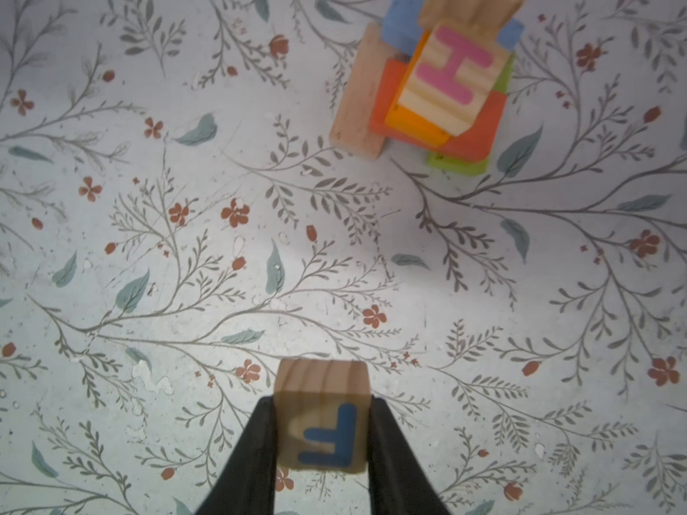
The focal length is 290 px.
Compute the depth of the point at (x=572, y=207) in camera coordinates. Answer: About 0.179 m from the camera.
Which is nearer to us in this shot, the point at (x=243, y=99) or the point at (x=325, y=431)? Answer: The point at (x=325, y=431) is closest.
Give me the depth of the point at (x=422, y=310). Answer: Its depth is about 0.184 m.
From the camera, how far is the point at (x=0, y=273)? Answer: The point at (x=0, y=273) sits about 0.173 m away.
Say the depth of the point at (x=612, y=111). Answer: It's about 0.173 m away.
